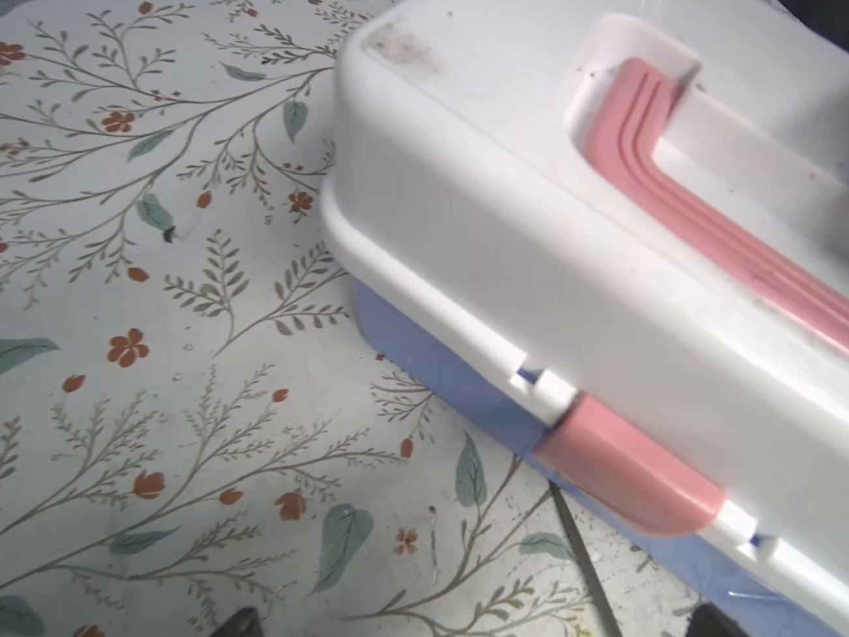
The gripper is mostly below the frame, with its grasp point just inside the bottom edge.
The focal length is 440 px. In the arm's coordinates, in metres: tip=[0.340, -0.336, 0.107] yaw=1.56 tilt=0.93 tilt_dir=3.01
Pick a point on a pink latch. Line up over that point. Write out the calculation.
Pink latch: at (628, 476)
Where the gripper would land: (434, 623)
Gap right in the image ≈ 0.050 m
Gap up in the image ≈ 0.038 m
Image right, in the arm's axes = (cos(yaw), sin(yaw)) = (cos(1.56), sin(1.56)) = (0.011, 1.000)
Image up, in the arm's axes = (-sin(yaw), cos(yaw)) = (-1.000, 0.011)
Move = gap right · image right + gap up · image up = 0.050 · (0.011, 1.000) + 0.038 · (-1.000, 0.011) = (-0.037, 0.050) m
Target = tip + move = (0.340, -0.336) + (-0.037, 0.050) = (0.303, -0.286) m
Length of the move = √((-0.037)² + 0.050²) = 0.062 m
Lined up to begin with (within 0.02 m)? 0.062 ≥ 0.02, so no
